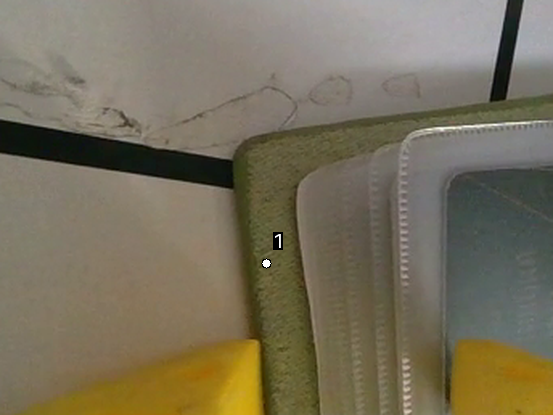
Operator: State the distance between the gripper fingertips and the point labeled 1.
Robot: 21 millimeters.
